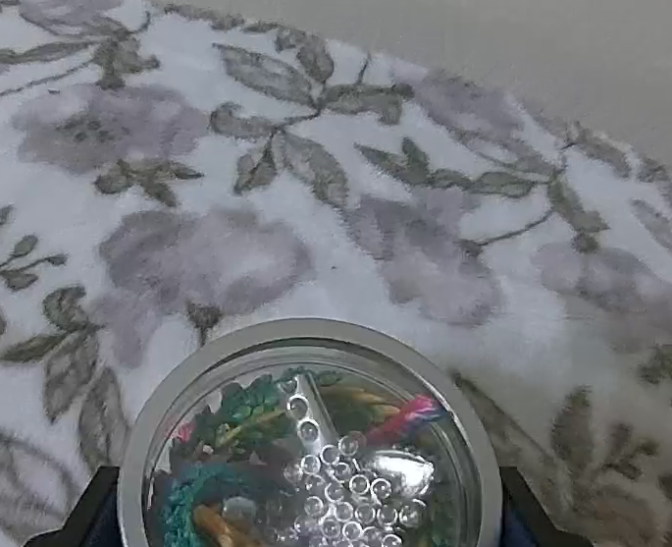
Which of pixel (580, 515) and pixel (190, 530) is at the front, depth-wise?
Pixel (190, 530)
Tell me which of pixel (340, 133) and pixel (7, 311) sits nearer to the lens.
Pixel (7, 311)
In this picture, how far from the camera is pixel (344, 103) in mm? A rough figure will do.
About 258 mm
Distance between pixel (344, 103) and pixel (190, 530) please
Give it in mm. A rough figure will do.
About 205 mm
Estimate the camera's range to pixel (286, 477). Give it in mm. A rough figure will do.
About 104 mm
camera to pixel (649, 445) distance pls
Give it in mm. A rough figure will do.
About 187 mm
